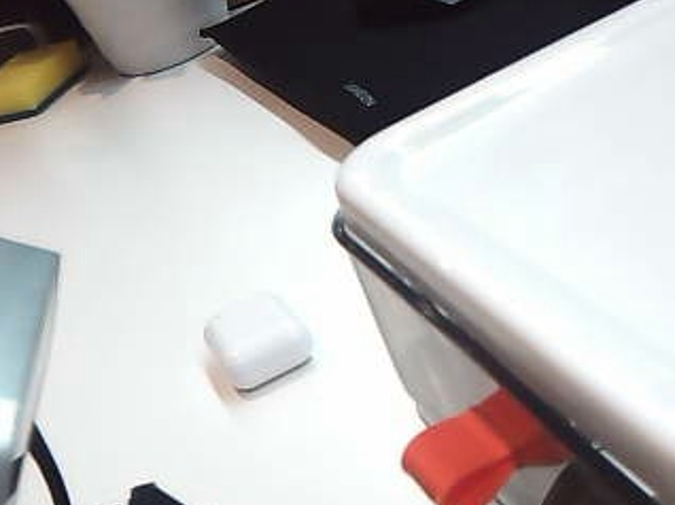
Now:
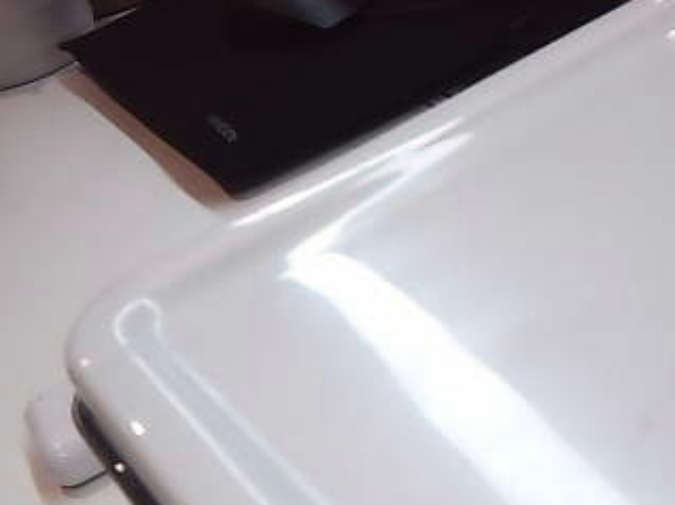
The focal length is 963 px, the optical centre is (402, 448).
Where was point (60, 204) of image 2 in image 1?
[211, 168]
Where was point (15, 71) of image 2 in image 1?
[159, 57]
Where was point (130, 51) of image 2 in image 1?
[267, 33]
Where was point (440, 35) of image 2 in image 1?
[556, 5]
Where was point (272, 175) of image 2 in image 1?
hidden
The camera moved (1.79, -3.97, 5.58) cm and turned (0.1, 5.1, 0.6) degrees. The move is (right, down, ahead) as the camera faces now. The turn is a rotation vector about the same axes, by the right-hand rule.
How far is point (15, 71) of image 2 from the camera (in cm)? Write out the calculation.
Same point in image 1: (159, 57)
Lens distortion: small
With the camera's turn undone = (159, 57) rotated by (-0.1, -5.1, -0.6) degrees = (61, 51)
Parallax in x = 61 - 15 = 46 px
Pixels from centre = 61 - 402 = -341 px
Depth = (focal length * move right - pixels from centre * move ahead) / parallax = (963 * 1.79 - (-341) * 5.58) / 46 = (1723.77 - (-1902.78)) / 46 = 3626.55 / 46 = 78.8 cm
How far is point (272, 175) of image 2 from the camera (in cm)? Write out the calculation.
Same point in image 1: hidden, so can't triangulate
Depth: about 54.4 cm
